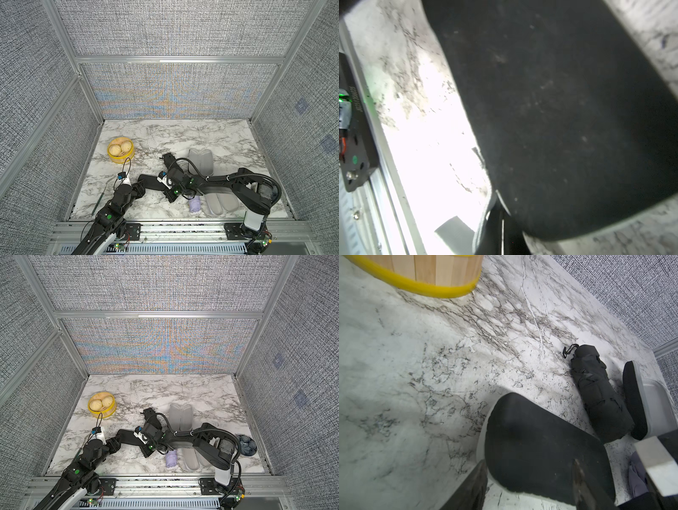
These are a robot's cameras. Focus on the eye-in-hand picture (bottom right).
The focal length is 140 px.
Operator: Left or right: where is the black umbrella at (x=598, y=396) relative to the jaws?
Robot: Confirmed: right.
Operator: If the gripper moves 80 mm in the direction it points, is it still short of the black umbrella at (x=598, y=396), or not?
Robot: yes
